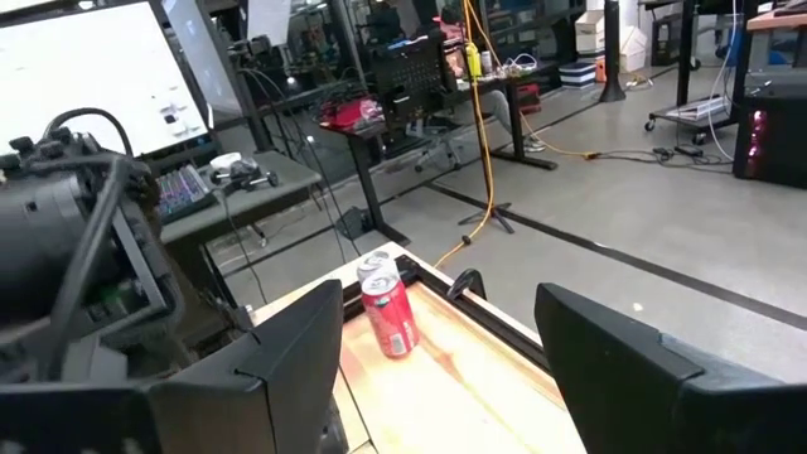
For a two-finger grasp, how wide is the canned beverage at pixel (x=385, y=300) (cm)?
Around 6.1cm across.
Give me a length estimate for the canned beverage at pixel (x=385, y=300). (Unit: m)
About 0.131m, I think.
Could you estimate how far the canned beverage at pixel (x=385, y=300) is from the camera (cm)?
I'd estimate 58.2cm.
